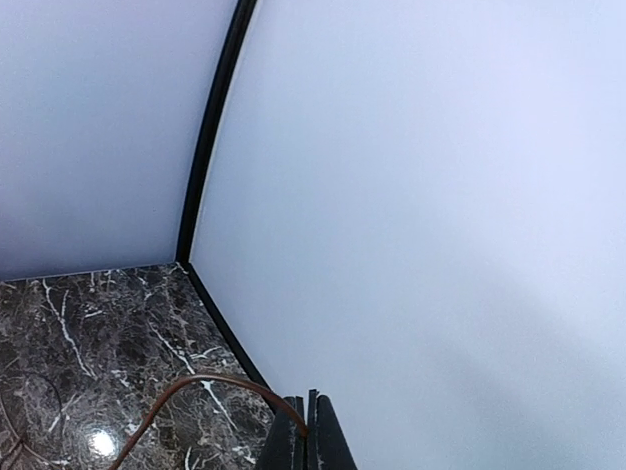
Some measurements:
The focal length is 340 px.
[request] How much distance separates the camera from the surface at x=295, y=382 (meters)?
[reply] 0.566 meters
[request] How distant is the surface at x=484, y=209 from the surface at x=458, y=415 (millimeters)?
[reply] 242 millimeters
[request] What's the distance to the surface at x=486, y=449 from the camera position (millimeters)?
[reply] 315 millimeters
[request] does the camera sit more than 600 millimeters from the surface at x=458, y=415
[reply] No
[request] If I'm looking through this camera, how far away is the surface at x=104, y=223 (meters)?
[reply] 0.683 meters
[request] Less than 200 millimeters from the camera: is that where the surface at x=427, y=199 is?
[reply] No
